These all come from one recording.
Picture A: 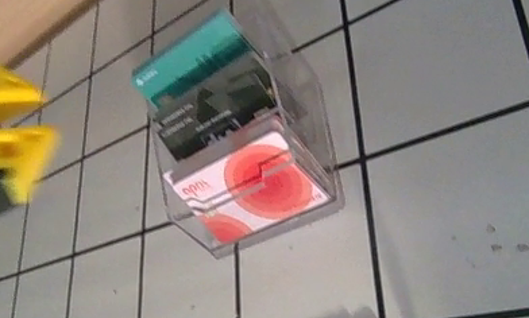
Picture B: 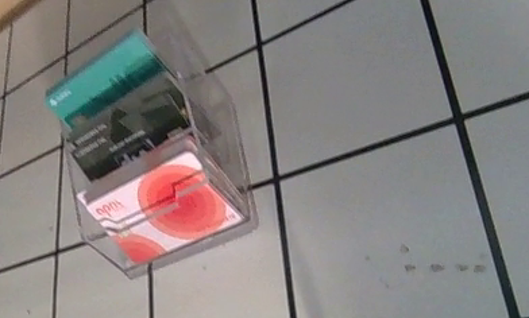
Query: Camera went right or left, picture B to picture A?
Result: left
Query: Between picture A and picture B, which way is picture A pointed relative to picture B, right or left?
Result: left
